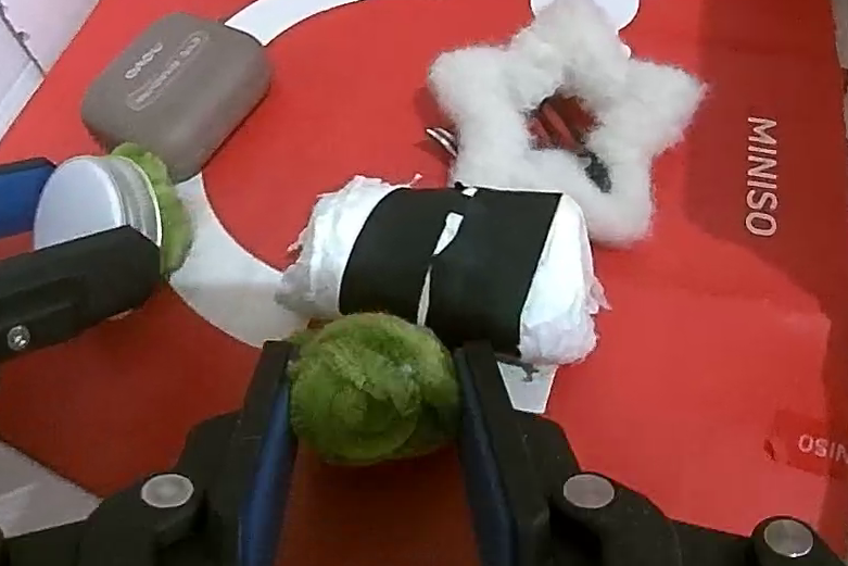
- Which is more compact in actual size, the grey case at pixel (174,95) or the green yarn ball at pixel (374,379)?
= green yarn ball
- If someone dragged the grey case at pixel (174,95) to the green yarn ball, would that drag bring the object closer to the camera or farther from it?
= closer
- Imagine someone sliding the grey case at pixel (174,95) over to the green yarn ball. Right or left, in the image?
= right
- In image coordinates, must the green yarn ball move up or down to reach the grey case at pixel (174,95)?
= up
